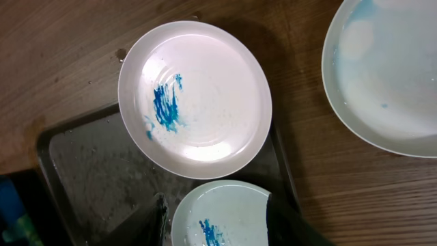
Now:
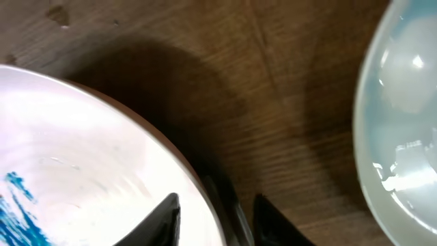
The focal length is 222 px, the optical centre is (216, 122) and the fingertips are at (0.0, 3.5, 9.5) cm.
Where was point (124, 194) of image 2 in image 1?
[223, 96]
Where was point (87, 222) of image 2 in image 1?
[201, 107]
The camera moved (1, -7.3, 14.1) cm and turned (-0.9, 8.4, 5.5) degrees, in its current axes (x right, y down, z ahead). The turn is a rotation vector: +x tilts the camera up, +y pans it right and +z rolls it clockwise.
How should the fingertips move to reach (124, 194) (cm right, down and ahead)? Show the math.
In image 1: (223, 96)
Lens distortion: small
Without the rotation = (223, 96) rotated by (0.9, -8.4, -5.5) degrees = (188, 93)
Parallax in y = 93 - 194 = -101 px
Pixels from centre = 93 - 122 = -29 px
Depth = (focal length * move down - pixels from centre * move ahead) / parallax = (222 * (-7.3) - (-29) * 14.1) / (-101) = (-1620.6 - (-408.9)) / (-101) = -1211.7 / (-101) = 12.0 cm
Right of the camera = (x - centre x) * depth / focal length = (124 - 216) * 12.0 / 222 = -5.0 cm
Down from the camera = (y - centre y) * depth / focal length = (194 - 122) * 12.0 / 222 = 3.9 cm
Offset = (right, down, depth) - fingertips = (-5.0, 3.9, 12.0) - (0.0, 3.5, 9.5) = (-5.0, 0.4, 2.5) cm
Would closing now pinch that exact spot? no
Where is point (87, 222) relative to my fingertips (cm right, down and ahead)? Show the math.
In image 1: (201, 107)
Lens distortion: small
Without the rotation = (201, 107) rotated by (0.9, -8.4, -5.5) degrees = (166, 106)
Parallax in y = 106 - 222 = -116 px
Pixels from centre = 106 - 122 = -16 px
Depth = (focal length * move down - pixels from centre * move ahead) / parallax = (222 * (-7.3) - (-16) * 14.1) / (-116) = (-1620.6 - (-225.6)) / (-116) = -1395 / (-116) = 12.0 cm
Right of the camera = (x - centre x) * depth / focal length = (87 - 216) * 12.0 / 222 = -7.0 cm
Down from the camera = (y - centre y) * depth / focal length = (222 - 122) * 12.0 / 222 = 5.4 cm
Offset = (right, down, depth) - fingertips = (-7.0, 5.4, 12.0) - (0.0, 3.5, 9.5) = (-7.0, 1.9, 2.5) cm
Would closing now pinch that exact spot? no
